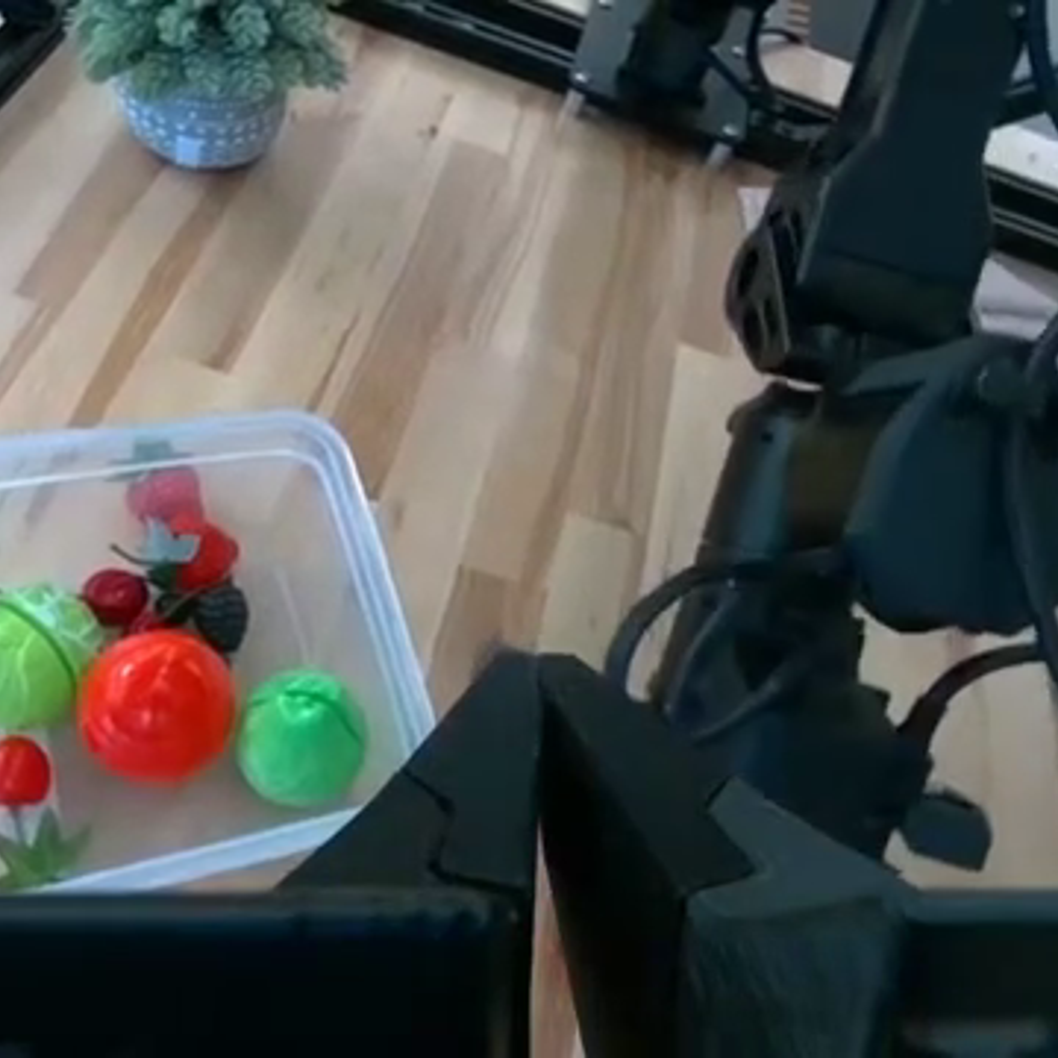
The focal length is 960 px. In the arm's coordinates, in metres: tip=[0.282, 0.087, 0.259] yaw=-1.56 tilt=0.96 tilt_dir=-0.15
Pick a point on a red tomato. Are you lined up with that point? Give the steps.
Red tomato: at (157, 706)
Spot straight below the gripper: (333, 1020)
Error right in the picture ≈ -0.072 m
Error up in the picture ≈ 0.093 m
Picture right, in the arm's axes = (cos(yaw), sin(yaw)) = (cos(-1.56), sin(-1.56)) = (0.011, -1.000)
Picture up, in the arm's axes = (-sin(yaw), cos(yaw)) = (1.000, 0.011)
Move = error right × picture right + error up × picture up = -0.072 × (0.011, -1.000) + 0.093 × (1.000, 0.011) = (0.092, 0.073) m
Goal = tip + move = (0.282, 0.087) + (0.092, 0.073) = (0.374, 0.160) m
Length of the move = √(0.092² + 0.073²) = 0.117 m
Lined up (within 0.02 m)? 0.117 ≥ 0.02, so no
